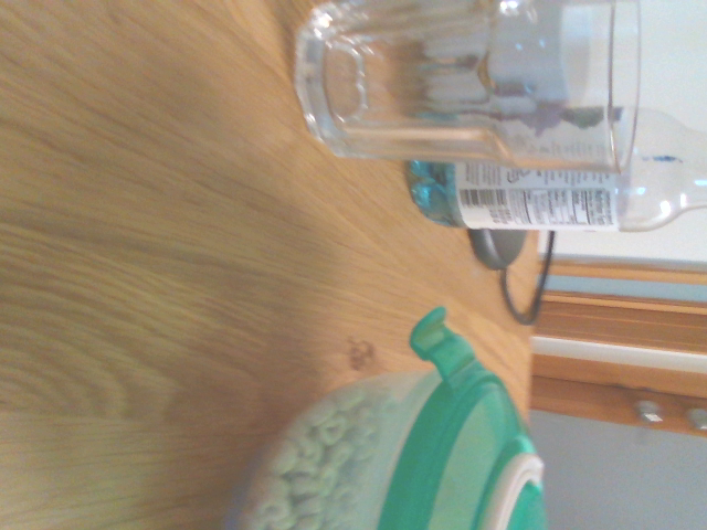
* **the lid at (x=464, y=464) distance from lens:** 20.7 cm
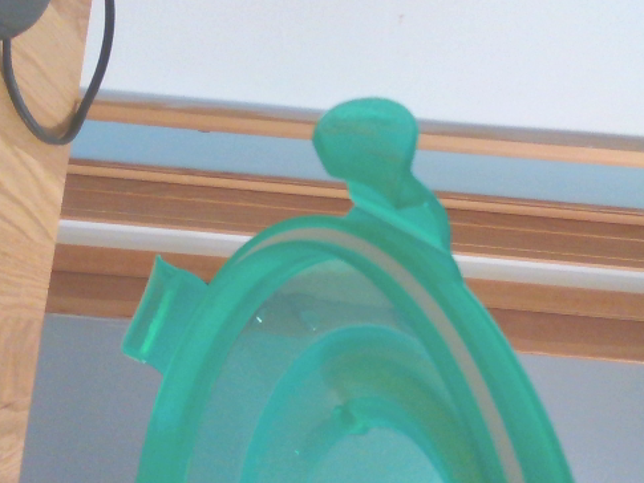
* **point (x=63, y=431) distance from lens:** 164.7 cm
